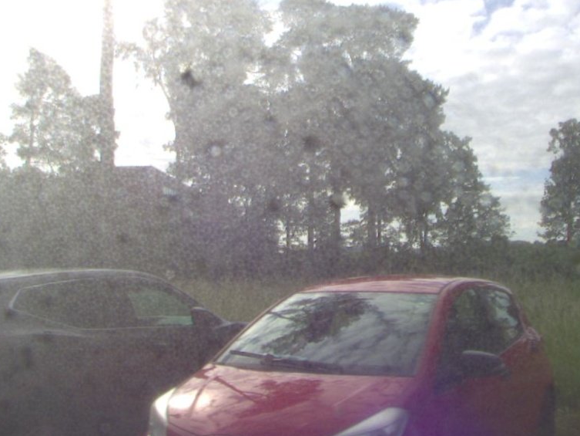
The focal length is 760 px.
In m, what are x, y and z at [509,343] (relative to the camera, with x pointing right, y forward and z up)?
(1.54, 5.29, -0.84)

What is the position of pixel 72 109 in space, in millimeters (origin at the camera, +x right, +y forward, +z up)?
(-19726, 68960, 9339)

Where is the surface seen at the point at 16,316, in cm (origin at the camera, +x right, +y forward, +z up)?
(-183, 499, -64)

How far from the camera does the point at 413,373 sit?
412 centimetres

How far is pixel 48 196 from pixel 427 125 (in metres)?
39.2

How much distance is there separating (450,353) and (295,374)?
0.91 meters

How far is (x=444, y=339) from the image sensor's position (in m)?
4.29

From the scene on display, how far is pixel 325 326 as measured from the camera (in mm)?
5794

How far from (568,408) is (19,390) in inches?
208

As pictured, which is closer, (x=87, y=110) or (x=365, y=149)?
(x=365, y=149)

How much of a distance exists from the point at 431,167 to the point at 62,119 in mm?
36701

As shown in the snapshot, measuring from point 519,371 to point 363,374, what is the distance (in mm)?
1670

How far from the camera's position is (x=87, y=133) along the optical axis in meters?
67.4

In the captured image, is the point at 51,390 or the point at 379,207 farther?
the point at 379,207

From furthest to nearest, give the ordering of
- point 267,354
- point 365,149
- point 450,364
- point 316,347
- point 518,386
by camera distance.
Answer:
point 365,149
point 316,347
point 518,386
point 267,354
point 450,364

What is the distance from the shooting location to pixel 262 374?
4.24 m

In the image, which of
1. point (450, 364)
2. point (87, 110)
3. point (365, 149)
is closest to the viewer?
point (450, 364)

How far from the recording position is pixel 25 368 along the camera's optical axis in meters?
4.77

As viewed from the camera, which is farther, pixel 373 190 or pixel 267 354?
pixel 373 190

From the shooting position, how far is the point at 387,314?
6.72 meters

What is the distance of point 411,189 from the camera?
49.2 meters

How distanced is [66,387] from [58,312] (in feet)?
1.82

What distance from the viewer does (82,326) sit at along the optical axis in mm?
5867
